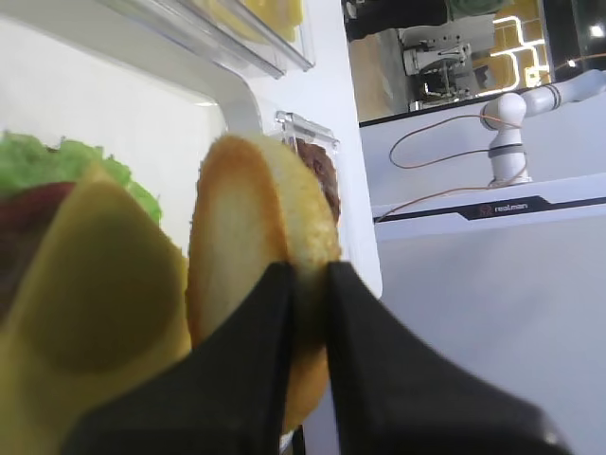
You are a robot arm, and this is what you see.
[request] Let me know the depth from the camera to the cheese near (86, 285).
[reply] Roughly 14 cm from the viewpoint.
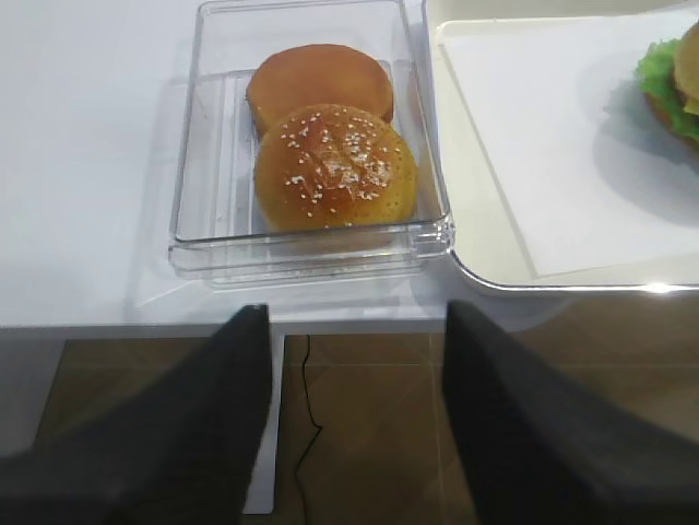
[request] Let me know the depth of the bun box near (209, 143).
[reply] Roughly 35 cm from the viewpoint.
